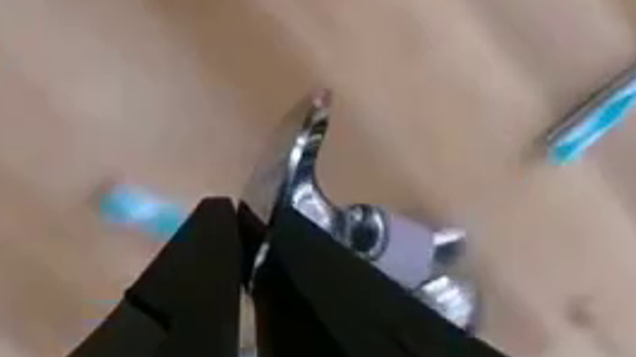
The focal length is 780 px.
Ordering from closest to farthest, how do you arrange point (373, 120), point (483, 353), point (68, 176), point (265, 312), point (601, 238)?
point (483, 353), point (265, 312), point (68, 176), point (373, 120), point (601, 238)

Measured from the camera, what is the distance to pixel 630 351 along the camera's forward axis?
39.9cm

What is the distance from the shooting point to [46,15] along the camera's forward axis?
26.5 centimetres

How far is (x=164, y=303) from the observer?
73 mm

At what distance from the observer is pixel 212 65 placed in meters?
0.29

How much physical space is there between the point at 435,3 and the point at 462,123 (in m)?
0.05

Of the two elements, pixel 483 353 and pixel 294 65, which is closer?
pixel 483 353

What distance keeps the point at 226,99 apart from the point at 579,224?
16.8 centimetres

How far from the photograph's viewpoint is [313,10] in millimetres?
295

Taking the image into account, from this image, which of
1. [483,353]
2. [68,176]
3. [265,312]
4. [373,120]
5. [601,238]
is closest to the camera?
[483,353]

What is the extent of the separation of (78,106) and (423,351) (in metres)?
0.24

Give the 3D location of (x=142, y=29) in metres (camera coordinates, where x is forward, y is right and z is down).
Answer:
(0.277, -0.064, -0.054)

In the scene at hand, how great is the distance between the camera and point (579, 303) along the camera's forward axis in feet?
1.25

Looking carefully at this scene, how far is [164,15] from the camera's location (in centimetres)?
27.8

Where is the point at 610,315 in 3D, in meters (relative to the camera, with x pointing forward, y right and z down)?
(0.388, 0.128, 0.060)

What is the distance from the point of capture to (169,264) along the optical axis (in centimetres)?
8.2

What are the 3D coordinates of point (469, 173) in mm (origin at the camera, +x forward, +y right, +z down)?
(340, 60, -3)

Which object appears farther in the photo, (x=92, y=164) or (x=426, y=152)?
(x=426, y=152)

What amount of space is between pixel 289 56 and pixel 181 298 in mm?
232

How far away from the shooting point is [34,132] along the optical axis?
0.28m

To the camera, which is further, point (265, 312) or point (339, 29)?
point (339, 29)

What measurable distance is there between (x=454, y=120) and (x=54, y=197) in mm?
163
